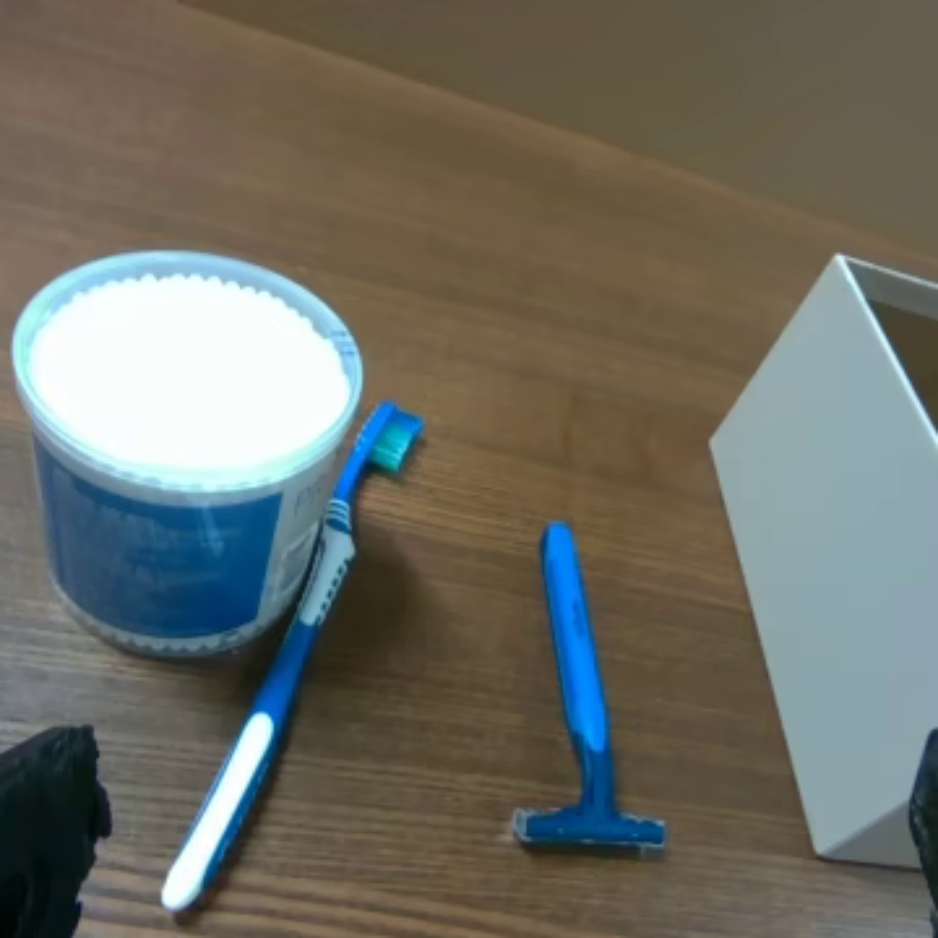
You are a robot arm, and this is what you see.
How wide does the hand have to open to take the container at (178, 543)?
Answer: About 7.2 cm, judging by the image.
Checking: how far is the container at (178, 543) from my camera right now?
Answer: 19.5 cm or so.
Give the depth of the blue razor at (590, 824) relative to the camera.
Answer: Around 23.3 cm.
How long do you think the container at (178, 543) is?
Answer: It measures roughly 10.7 cm.
